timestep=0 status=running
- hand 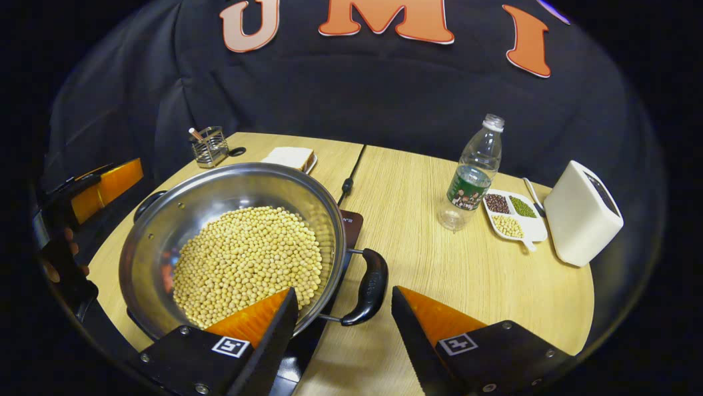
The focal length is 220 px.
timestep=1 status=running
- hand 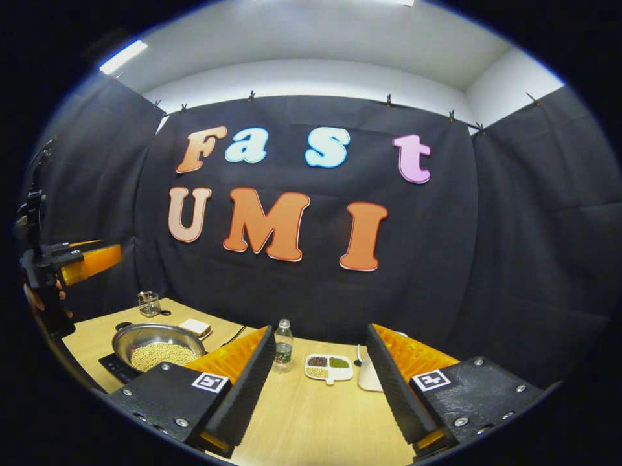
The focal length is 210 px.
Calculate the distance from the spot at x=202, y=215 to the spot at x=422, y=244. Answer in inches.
30.8

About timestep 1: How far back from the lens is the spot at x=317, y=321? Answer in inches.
26.4

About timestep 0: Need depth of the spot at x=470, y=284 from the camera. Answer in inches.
10.1

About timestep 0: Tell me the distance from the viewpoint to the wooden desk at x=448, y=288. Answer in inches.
10.0

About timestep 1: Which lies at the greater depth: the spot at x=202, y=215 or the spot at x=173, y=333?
spot at x=202, y=215

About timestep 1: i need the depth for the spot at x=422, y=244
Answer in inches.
24.6

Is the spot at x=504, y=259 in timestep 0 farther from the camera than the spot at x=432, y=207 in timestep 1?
no

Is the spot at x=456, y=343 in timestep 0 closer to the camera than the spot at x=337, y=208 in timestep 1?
yes

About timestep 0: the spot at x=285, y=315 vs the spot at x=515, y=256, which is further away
spot at x=515, y=256

